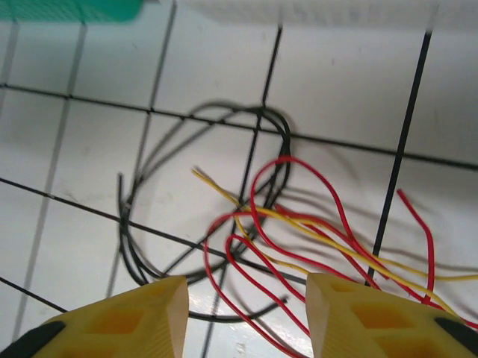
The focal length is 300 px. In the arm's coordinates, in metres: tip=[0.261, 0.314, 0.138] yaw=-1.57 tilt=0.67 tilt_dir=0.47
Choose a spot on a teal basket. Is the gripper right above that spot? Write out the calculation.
Teal basket: pixel (107, 15)
Going straight down, the gripper lands at: (302, 250)
Offset right in the image ≈ -0.148 m
Offset up in the image ≈ 0.194 m
Image right, in the arm's axes = (cos(yaw), sin(yaw)) = (cos(-1.57), sin(-1.57)) = (0.001, -1.000)
Image up, in the arm's axes = (-sin(yaw), cos(yaw)) = (1.000, 0.001)
Move = offset right × image right + offset up × image up = -0.148 × (0.001, -1.000) + 0.194 × (1.000, 0.001) = (0.194, 0.148) m
New position = tip + move = (0.261, 0.314) + (0.194, 0.148) = (0.455, 0.462) m
Length of the move = √(0.194² + 0.148²) = 0.244 m
Lined up (within 0.02 m)? 0.244 ≥ 0.02, so no
